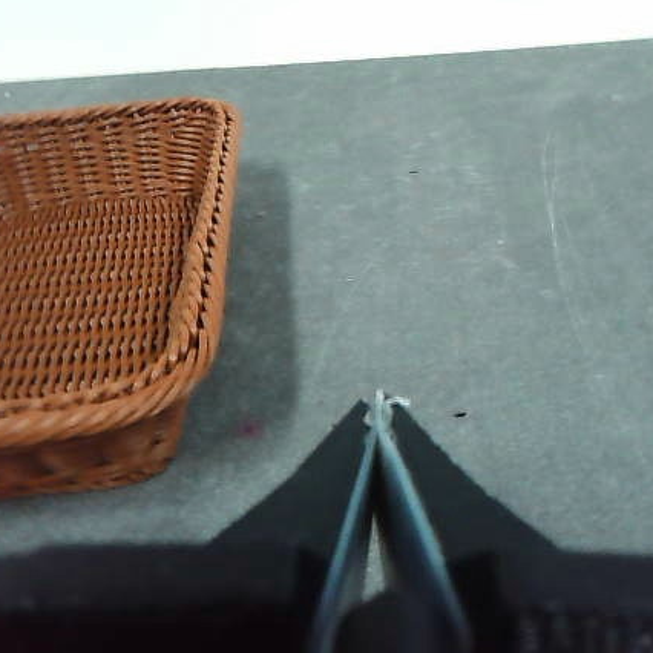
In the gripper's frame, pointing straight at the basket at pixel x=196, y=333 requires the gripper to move down.
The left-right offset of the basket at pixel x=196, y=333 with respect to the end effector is 0.066 m left.
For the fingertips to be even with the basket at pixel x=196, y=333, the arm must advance 0.105 m.
